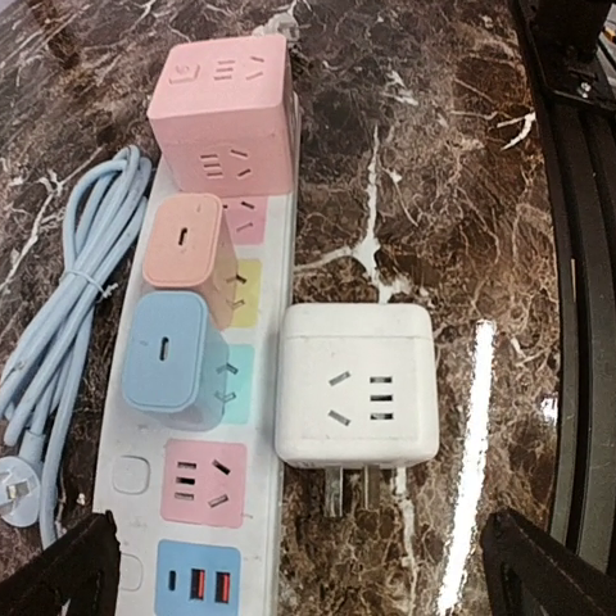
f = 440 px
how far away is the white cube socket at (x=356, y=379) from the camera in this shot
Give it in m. Roughly 0.148 meters.
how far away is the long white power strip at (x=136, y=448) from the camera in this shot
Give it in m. Roughly 0.168 meters.
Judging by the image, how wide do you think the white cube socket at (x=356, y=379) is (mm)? I'd say 54 millimeters.
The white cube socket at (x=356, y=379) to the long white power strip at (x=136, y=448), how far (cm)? Straight line: 9.5 centimeters.
